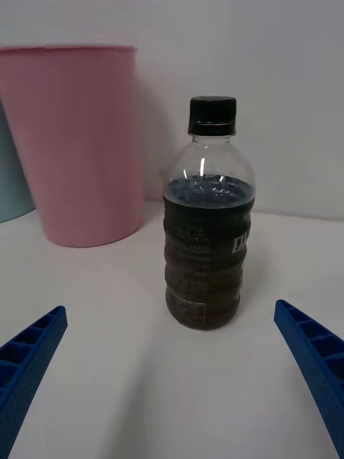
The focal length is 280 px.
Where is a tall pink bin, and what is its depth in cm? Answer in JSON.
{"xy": [74, 130], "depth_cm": 29.2}
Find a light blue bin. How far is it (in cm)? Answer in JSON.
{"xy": [14, 195], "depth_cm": 42.8}
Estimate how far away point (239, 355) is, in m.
0.22
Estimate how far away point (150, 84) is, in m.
0.40
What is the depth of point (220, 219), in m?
0.19
